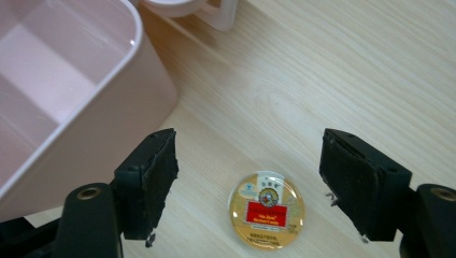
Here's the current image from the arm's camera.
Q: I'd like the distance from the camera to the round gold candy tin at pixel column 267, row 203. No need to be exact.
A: The range from the camera to the round gold candy tin at pixel column 267, row 203 is 8 inches.
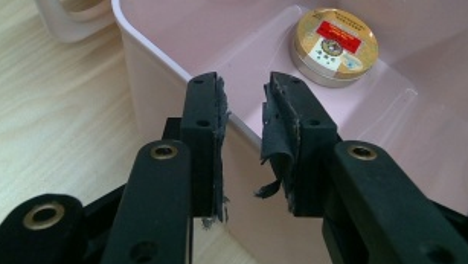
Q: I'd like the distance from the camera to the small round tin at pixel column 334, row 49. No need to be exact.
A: The range from the camera to the small round tin at pixel column 334, row 49 is 10 inches.
